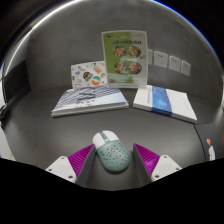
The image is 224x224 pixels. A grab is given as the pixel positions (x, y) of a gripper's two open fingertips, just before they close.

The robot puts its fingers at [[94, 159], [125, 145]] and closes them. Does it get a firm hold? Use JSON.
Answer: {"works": true}

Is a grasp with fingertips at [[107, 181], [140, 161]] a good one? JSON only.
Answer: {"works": false, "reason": "slips"}

